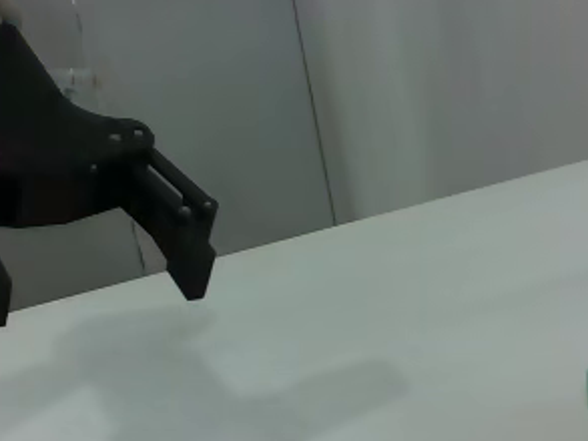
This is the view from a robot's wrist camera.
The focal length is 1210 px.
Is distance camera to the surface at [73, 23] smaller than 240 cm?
Yes
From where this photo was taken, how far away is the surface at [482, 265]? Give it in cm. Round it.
74 cm
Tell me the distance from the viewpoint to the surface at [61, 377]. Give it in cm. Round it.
69 cm
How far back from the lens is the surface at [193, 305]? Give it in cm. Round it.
75 cm
